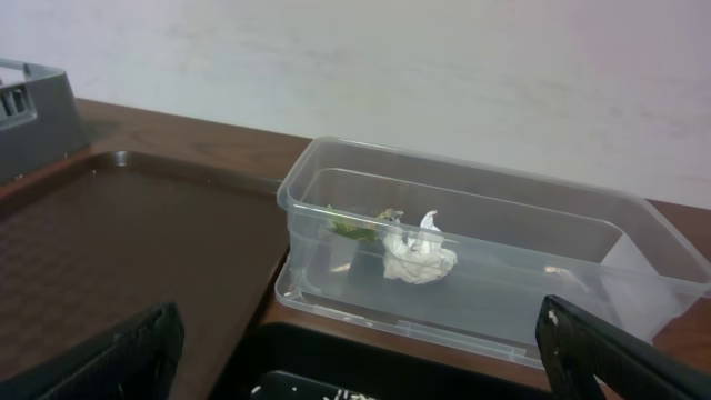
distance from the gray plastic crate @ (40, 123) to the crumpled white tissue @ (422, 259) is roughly fifty centimetres
